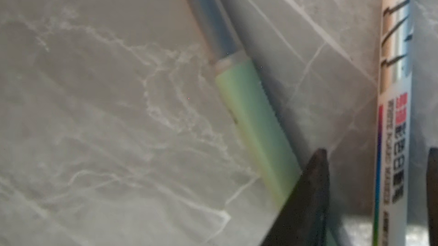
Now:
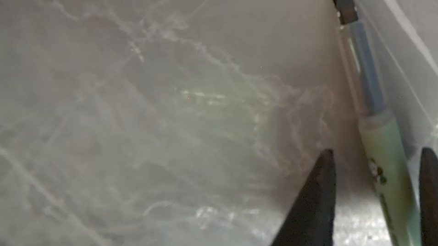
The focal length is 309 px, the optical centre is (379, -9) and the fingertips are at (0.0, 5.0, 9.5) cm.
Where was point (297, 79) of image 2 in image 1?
[173, 42]
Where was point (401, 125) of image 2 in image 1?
[260, 67]
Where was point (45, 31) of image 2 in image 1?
out of view
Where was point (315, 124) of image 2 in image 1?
[195, 81]
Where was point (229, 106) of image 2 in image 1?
[121, 78]
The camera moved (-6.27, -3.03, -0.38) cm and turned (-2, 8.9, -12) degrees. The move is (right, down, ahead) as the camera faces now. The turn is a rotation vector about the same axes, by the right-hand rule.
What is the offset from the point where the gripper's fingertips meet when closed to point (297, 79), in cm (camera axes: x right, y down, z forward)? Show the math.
Match in image 1: (173, 42)
Lens distortion: small
With the camera's turn undone = (173, 42) rotated by (2, -8.9, 12) degrees = (90, -18)
Shift in x = 90 - 297 = -207 px
Pixels from centre = 90 - 379 = -289 px
Depth = (focal length * move right - pixels from centre * move ahead) / shift = (309 * (-6.27) - (-289) * (-0.38)) / (-207) = (-1937.43 - 109.82) / (-207) = -2047.25 / (-207) = 9.9 cm
Right of the camera = (x - centre x) * depth / focal length = (297 - 379) * 9.9 / 309 = -2.6 cm
Down from the camera = (y - centre y) * depth / focal length = (79 - (-9)) * 9.9 / 309 = 2.8 cm
Offset = (right, down, depth) - fingertips = (-2.6, 2.8, 9.9) - (0.0, 5.0, 9.5) = (-2.6, -2.2, 0.4) cm
Is that point where the fingertips would close? no
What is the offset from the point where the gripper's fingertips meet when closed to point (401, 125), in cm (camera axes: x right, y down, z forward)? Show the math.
Match in image 1: (260, 67)
Lens distortion: small
With the camera's turn undone = (260, 67) rotated by (2, -8.9, 12) degrees = (189, 28)
Shift in x = 189 - 401 = -212 px
Pixels from centre = 189 - 379 = -190 px
Depth = (focal length * move right - pixels from centre * move ahead) / shift = (309 * (-6.27) - (-190) * (-0.38)) / (-212) = (-1937.43 - 72.2) / (-212) = -2009.63 / (-212) = 9.5 cm
Right of the camera: about 0.7 cm
Down from the camera: about 3.9 cm
Offset = (right, down, depth) - fingertips = (0.7, 3.9, 9.5) - (0.0, 5.0, 9.5) = (0.7, -1.1, 0.0) cm
Is that point where the fingertips would close? maybe
